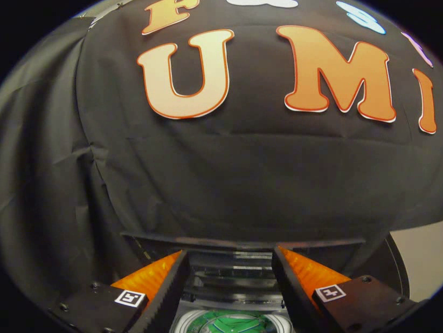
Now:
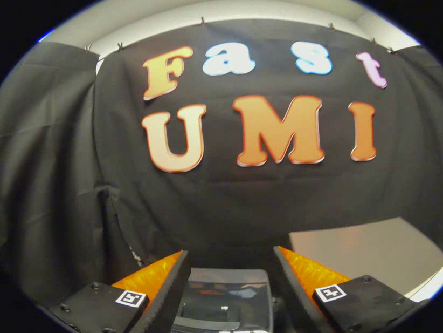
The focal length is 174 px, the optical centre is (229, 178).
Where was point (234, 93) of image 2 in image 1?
[275, 22]
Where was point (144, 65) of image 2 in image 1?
[147, 8]
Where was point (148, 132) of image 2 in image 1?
[145, 70]
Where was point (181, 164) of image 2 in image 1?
[194, 107]
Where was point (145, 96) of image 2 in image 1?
[144, 32]
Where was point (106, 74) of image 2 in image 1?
[100, 27]
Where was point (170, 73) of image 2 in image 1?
[180, 7]
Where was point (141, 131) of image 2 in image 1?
[136, 72]
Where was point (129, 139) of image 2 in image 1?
[120, 85]
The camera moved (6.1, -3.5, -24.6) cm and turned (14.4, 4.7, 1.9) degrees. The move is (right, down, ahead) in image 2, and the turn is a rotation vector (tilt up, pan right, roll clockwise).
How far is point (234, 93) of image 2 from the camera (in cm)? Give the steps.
Same point in image 1: (275, 22)
Lens distortion: too large to triangulate
Estimated depth: about 60.2 cm
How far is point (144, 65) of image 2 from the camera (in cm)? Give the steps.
Same point in image 1: (147, 8)
Lens distortion: too large to triangulate
Estimated depth: about 59.7 cm
